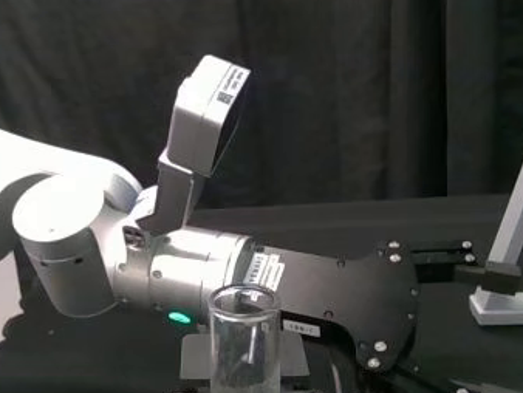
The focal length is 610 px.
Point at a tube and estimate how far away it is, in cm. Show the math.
Location: (246, 382)
Edges: (211, 380), (279, 380)
Size in pixels = 279 − 211 = 68 px
Real size ≈ 1.6 cm
Depth = focal length × real size / size in pixels = 610 × 1.6 / 68 = 14.4 cm
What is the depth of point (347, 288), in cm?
33.4
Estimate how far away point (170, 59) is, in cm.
124.1
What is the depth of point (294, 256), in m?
0.36
